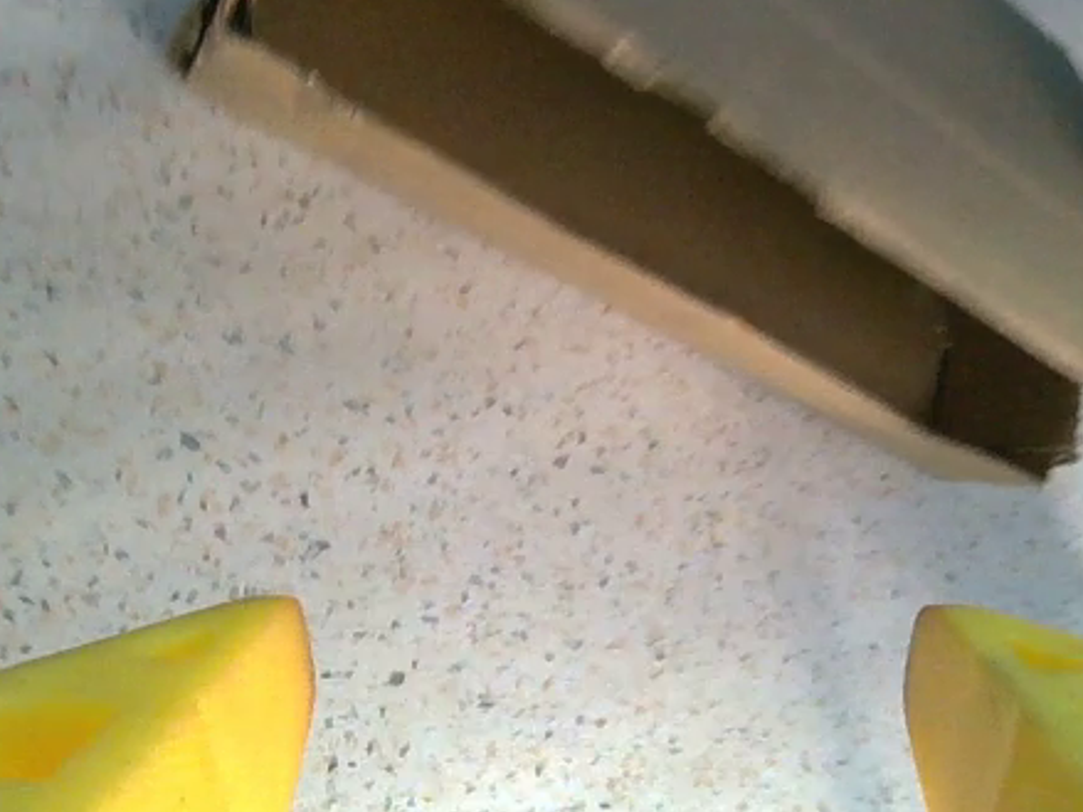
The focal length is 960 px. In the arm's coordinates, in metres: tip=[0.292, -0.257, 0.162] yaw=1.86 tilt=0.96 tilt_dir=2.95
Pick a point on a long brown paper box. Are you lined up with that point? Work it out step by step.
Long brown paper box: at (645, 181)
Going straight down, the gripper lands at: (237, 646)
Offset right in the image ≈ 0.104 m
Offset up in the image ≈ 0.140 m
Image right, in the arm's axes = (cos(yaw), sin(yaw)) = (cos(1.86), sin(1.86)) = (-0.285, 0.958)
Image up, in the arm's axes = (-sin(yaw), cos(yaw)) = (-0.958, -0.285)
Move = offset right × image right + offset up × image up = 0.104 × (-0.285, 0.958) + 0.140 × (-0.958, -0.285) = (-0.164, 0.060) m
Goal = tip + move = (0.292, -0.257) + (-0.164, 0.060) = (0.128, -0.197) m
Length of the move = √((-0.164)² + 0.060²) = 0.175 m
Lined up (within 0.02 m)? 0.175 ≥ 0.02, so no
